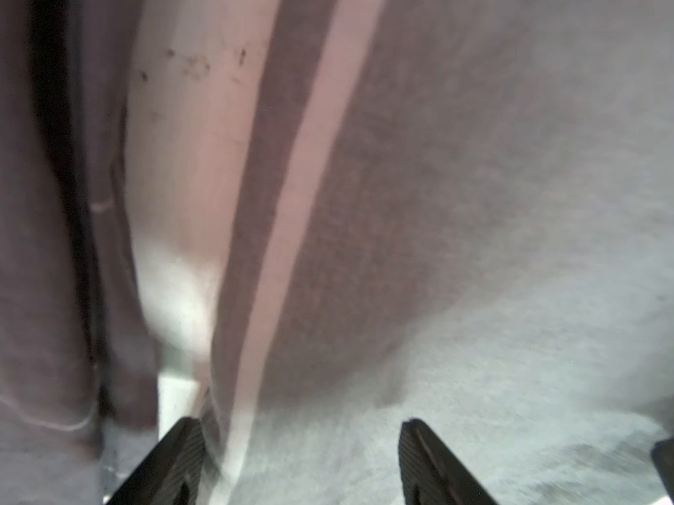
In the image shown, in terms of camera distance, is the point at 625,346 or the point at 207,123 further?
the point at 625,346

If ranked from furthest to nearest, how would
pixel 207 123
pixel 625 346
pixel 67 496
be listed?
pixel 625 346 → pixel 67 496 → pixel 207 123

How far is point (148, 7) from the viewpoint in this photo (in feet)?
0.16

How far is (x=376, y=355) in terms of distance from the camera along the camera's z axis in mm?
97

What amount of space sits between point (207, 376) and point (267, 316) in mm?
33

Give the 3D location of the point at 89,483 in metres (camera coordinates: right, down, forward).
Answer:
(-0.072, 0.063, 0.085)

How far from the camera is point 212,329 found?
0.284 feet

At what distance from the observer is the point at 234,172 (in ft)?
0.22

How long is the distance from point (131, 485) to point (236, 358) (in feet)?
0.11

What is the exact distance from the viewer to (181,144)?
62 millimetres

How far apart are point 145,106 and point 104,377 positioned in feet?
0.19

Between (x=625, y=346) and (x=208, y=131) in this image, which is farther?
(x=625, y=346)

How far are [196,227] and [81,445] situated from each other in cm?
6.3

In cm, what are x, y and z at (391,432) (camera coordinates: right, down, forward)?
(1.8, 6.0, 11.8)

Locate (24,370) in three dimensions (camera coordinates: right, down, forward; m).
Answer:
(-0.065, 0.023, 0.059)

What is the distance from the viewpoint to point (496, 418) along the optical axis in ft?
0.42

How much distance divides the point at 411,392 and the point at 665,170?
0.274ft

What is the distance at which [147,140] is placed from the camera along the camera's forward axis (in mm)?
60

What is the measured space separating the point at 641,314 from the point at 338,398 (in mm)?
93

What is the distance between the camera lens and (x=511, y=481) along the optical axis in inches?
6.06

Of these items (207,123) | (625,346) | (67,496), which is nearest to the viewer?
(207,123)

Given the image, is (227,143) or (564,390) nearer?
(227,143)

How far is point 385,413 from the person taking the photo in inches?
4.40
